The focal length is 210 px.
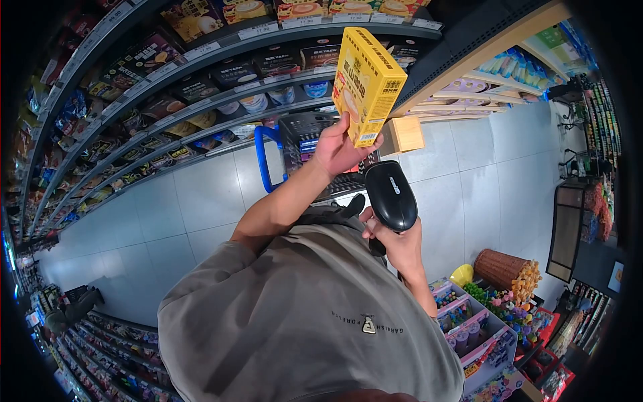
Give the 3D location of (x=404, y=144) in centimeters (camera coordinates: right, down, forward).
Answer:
(49.4, -31.7, 104.4)

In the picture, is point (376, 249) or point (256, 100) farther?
point (256, 100)

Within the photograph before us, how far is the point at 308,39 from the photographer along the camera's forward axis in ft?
1.61

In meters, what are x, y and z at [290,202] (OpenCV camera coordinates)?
(-0.050, 0.002, 0.399)

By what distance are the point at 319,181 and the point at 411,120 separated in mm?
962

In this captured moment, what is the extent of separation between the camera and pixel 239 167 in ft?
4.54

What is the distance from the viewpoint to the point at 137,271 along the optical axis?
1339 mm

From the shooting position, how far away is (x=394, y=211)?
0.850 feet

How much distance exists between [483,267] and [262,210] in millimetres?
1988

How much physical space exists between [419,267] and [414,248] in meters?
0.04

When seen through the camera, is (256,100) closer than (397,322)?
No

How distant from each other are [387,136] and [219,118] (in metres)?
0.97

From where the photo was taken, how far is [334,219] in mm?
408

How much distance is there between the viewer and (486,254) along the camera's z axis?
4.526 ft

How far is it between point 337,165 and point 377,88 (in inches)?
7.28

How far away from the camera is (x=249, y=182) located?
1.41m

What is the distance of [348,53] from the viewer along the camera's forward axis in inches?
9.55

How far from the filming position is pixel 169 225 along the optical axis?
135.3 cm

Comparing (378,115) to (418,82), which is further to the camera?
(418,82)

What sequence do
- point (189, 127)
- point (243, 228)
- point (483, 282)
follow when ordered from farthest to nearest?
point (483, 282) → point (189, 127) → point (243, 228)

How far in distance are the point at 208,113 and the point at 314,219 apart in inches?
32.18

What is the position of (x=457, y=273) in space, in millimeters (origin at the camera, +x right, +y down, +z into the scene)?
(1349, 682, 1531)

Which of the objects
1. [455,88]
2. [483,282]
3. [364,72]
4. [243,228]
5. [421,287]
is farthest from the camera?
[483,282]
